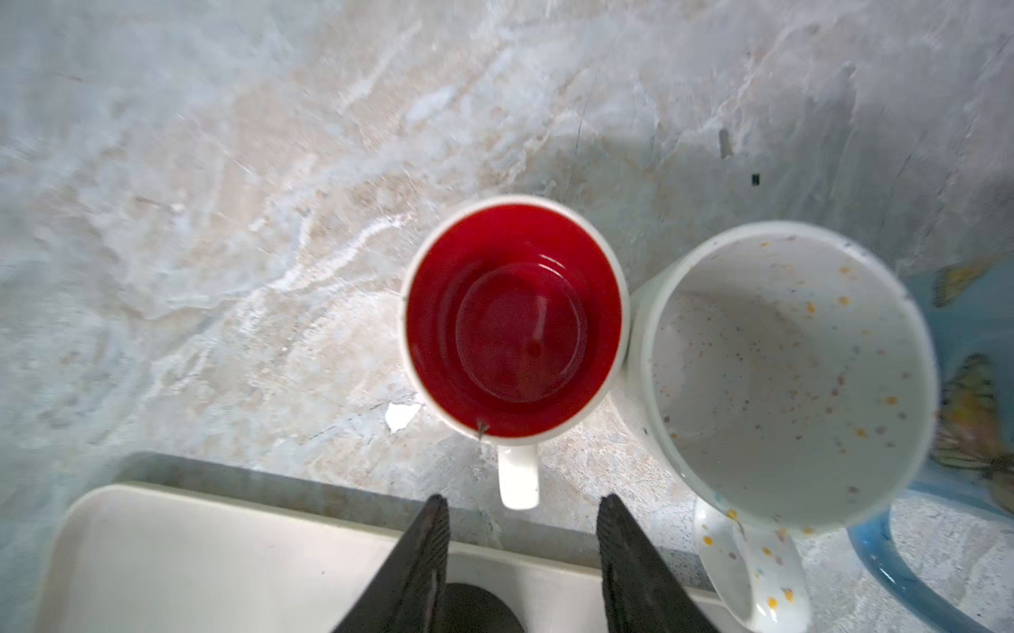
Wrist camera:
In terms of distance to the camera, between the red-lined mug located at 515,297 and the white-based mug located at 825,438 the larger belongs to the red-lined mug.
Edge to edge, the red-lined mug located at 515,297 spans 0.08 metres.
The estimated width of the white-based mug located at 825,438 is 0.09 metres.
